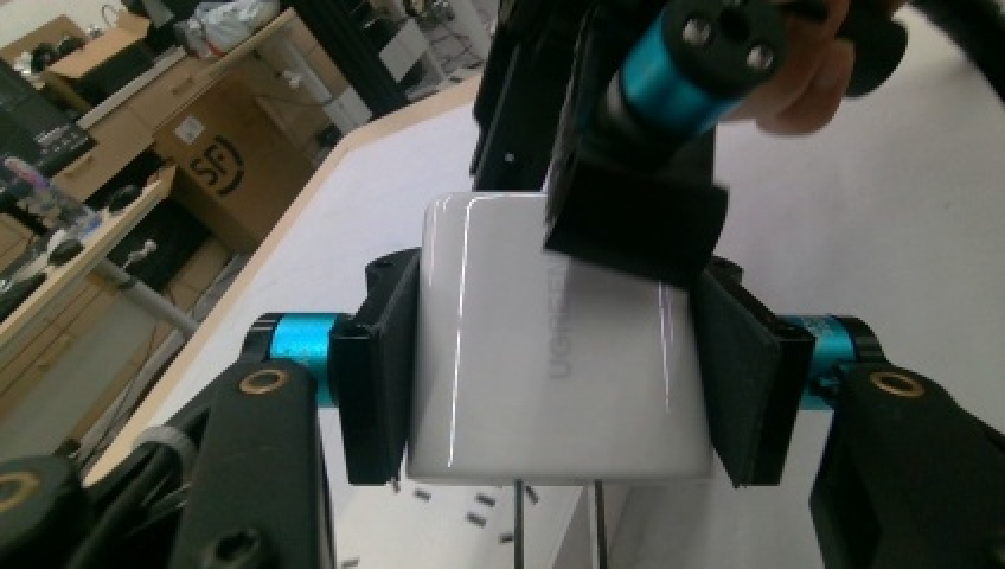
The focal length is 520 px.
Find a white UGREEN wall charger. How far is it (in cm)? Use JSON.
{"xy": [555, 399], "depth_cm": 8.9}
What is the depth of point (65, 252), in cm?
122.3
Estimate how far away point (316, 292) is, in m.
0.389
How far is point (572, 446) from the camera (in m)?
0.087
